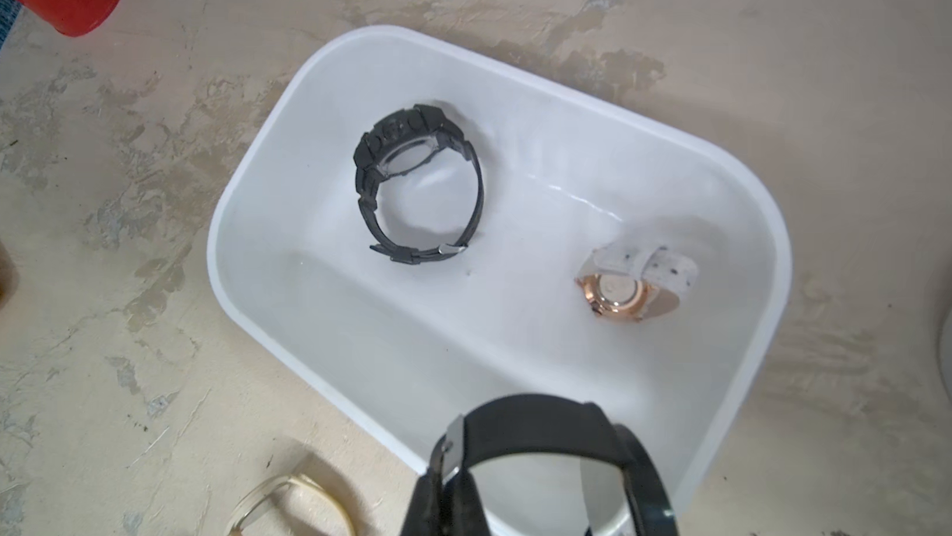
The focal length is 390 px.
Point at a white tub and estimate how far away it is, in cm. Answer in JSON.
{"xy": [408, 343], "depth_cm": 23.9}
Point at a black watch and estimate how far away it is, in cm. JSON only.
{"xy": [415, 127], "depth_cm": 21.8}
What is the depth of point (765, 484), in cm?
18.5
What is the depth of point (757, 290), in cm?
14.9
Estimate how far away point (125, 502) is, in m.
0.27
